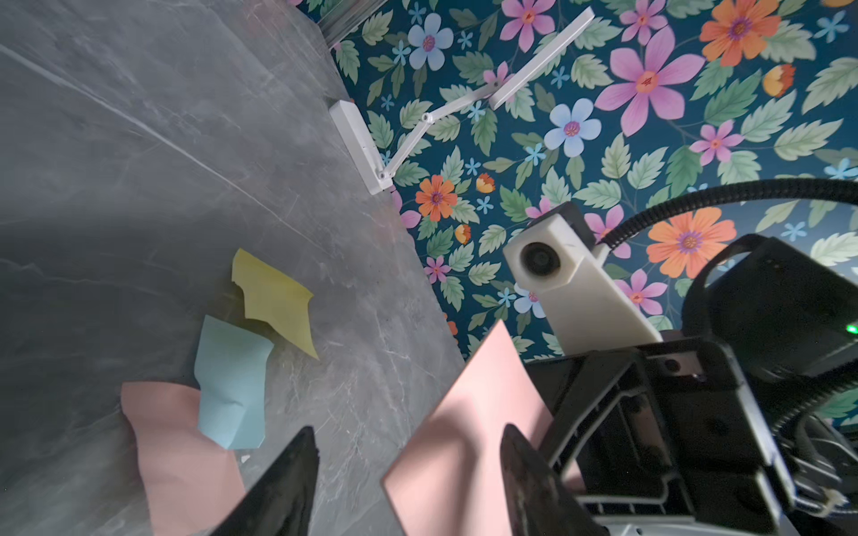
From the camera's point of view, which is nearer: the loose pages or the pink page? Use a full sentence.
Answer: Checking the loose pages against the pink page, the one with less depth is the pink page.
